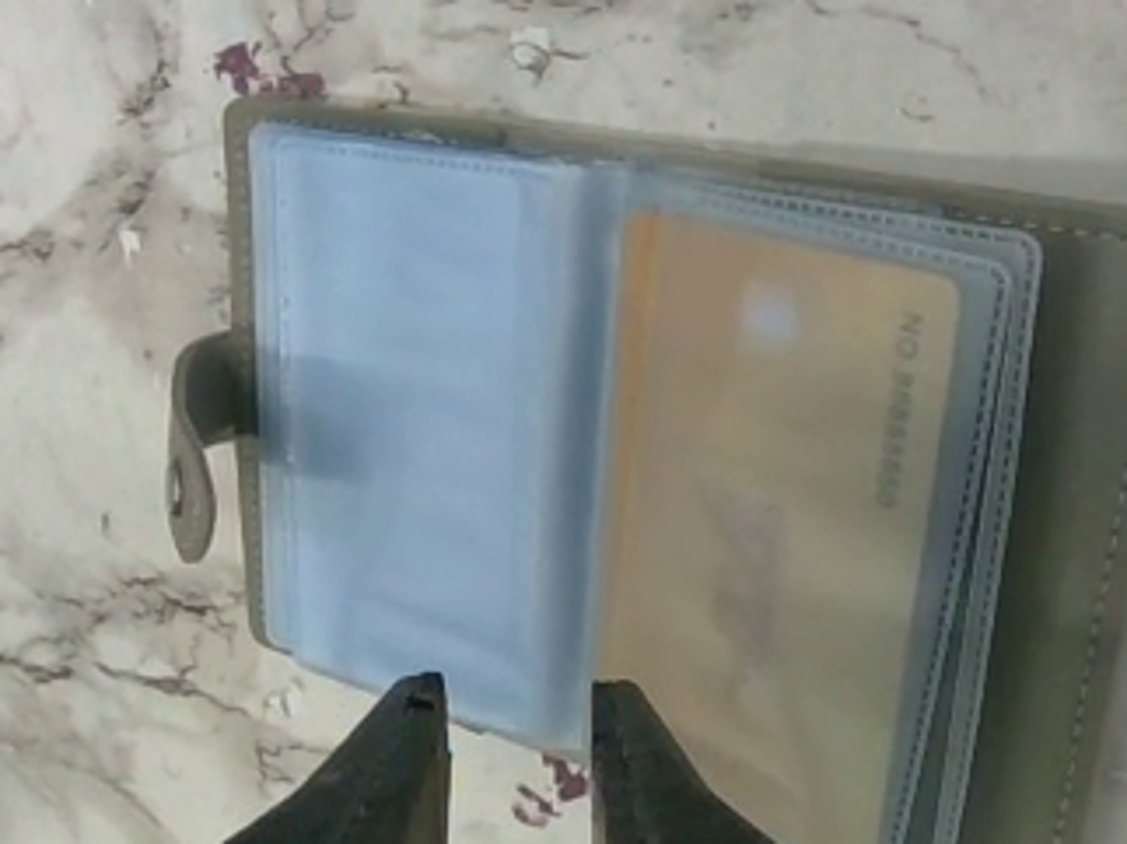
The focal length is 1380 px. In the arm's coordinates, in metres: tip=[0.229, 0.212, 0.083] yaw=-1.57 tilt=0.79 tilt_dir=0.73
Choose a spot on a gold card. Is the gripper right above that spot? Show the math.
Gold card: pixel (782, 365)
Going straight down, the gripper lands at: (762, 563)
Offset right in the picture ≈ 0.001 m
Offset up in the picture ≈ 0.028 m
Picture right, in the arm's axes = (cos(yaw), sin(yaw)) = (cos(-1.57), sin(-1.57)) = (0.001, -1.000)
Picture up, in the arm's axes = (-sin(yaw), cos(yaw)) = (1.000, 0.001)
Move = offset right × picture right + offset up × picture up = 0.001 × (0.001, -1.000) + 0.028 × (1.000, 0.001) = (0.028, -0.001) m
Target = tip + move = (0.229, 0.212) + (0.028, -0.001) = (0.257, 0.211) m
Length of the move = √(0.028² + (-0.001)²) = 0.028 m
Lined up (within 0.02 m)? 0.028 ≥ 0.02, so no
